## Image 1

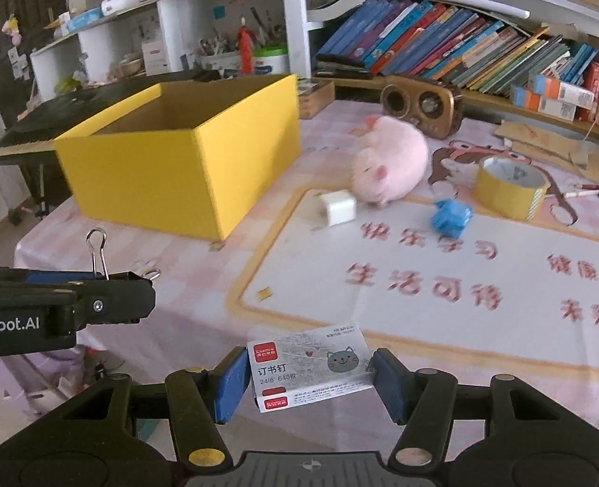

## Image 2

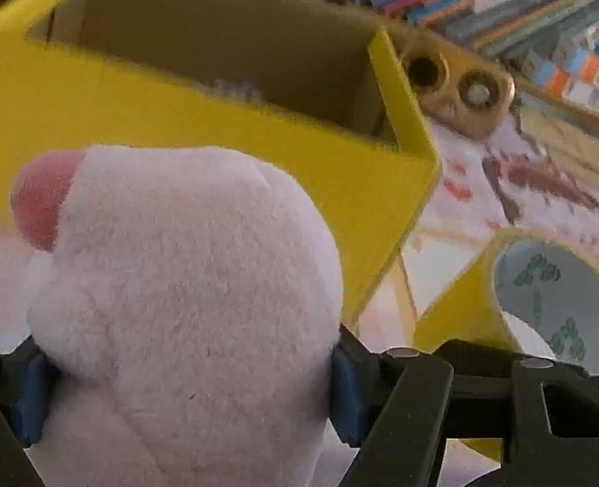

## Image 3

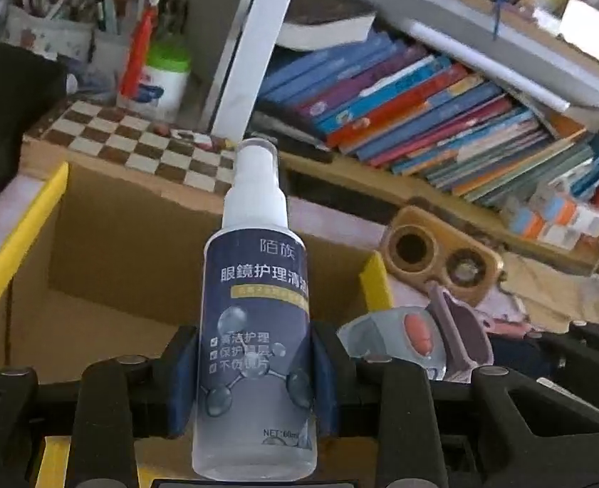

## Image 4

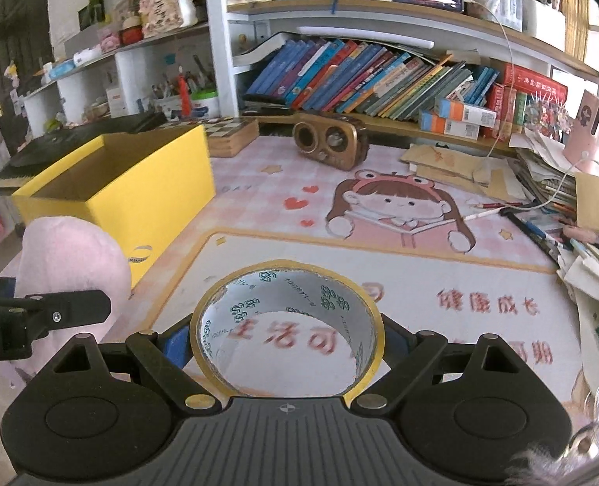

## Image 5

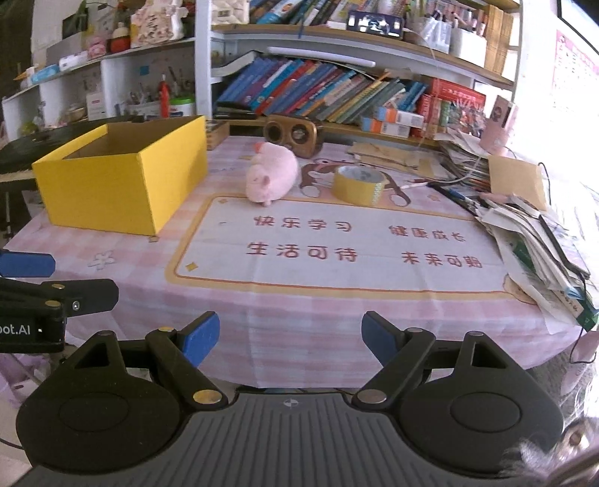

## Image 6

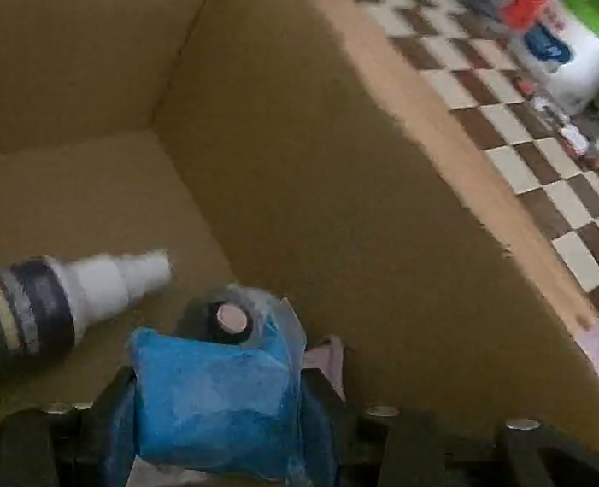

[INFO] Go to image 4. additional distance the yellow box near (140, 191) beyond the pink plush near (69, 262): 6.1 inches
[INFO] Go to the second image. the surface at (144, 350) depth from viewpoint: 4.2 inches
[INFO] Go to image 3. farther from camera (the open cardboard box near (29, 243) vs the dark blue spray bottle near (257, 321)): the open cardboard box
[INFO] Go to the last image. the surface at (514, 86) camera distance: 15.9 inches
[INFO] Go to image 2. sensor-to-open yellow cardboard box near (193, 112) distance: 10.6 inches
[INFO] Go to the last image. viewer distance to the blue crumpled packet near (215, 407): 5.0 inches
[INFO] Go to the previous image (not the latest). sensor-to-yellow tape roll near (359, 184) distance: 16.6 inches
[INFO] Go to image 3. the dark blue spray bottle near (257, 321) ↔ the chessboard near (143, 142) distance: 18.3 inches
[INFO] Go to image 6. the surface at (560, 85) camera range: 19.4 inches
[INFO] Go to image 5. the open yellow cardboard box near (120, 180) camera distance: 11.4 inches
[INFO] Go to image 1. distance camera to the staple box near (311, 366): 5.1 inches
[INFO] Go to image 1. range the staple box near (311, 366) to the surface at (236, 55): 37.3 inches
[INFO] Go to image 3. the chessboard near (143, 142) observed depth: 21.7 inches
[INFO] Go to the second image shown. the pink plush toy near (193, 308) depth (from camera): 4.3 inches
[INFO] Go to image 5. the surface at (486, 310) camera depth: 10.6 inches
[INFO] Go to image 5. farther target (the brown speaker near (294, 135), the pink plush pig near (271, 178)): the brown speaker
